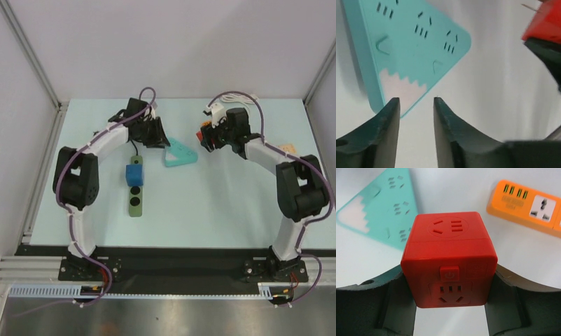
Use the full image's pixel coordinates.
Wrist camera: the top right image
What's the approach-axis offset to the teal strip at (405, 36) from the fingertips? 0.071 meters more.
